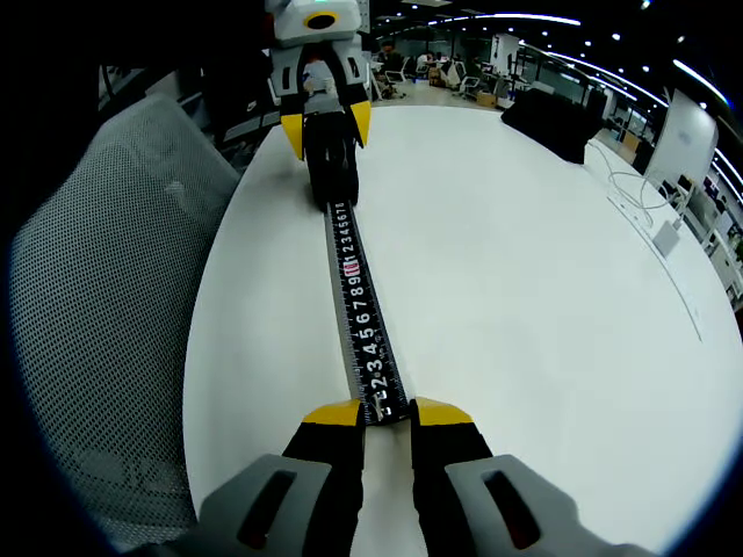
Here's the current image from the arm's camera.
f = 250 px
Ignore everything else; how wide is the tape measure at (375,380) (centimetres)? 2.6 centimetres
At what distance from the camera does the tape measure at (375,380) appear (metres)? 0.122 metres
